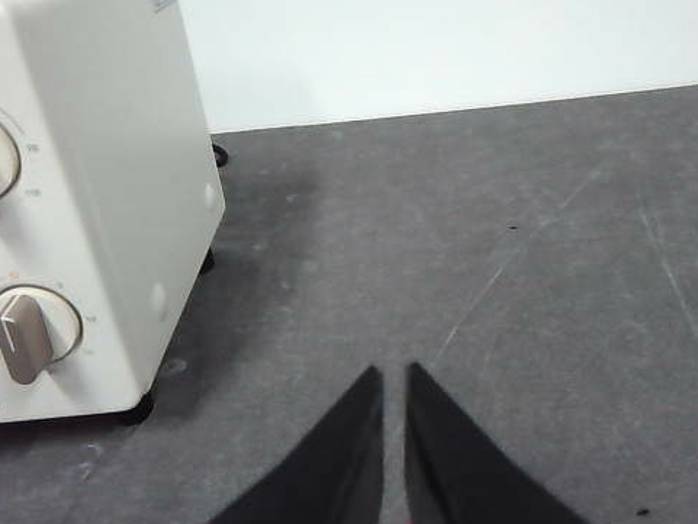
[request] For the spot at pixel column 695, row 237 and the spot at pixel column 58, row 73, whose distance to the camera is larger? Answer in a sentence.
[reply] The spot at pixel column 695, row 237 is the more distant one.
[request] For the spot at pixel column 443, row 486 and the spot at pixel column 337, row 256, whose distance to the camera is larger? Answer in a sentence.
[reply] The spot at pixel column 337, row 256 is the more distant one.
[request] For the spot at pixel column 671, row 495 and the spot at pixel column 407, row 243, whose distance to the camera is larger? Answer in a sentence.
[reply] The spot at pixel column 407, row 243 is the more distant one.
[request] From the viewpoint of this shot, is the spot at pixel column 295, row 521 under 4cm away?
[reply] No
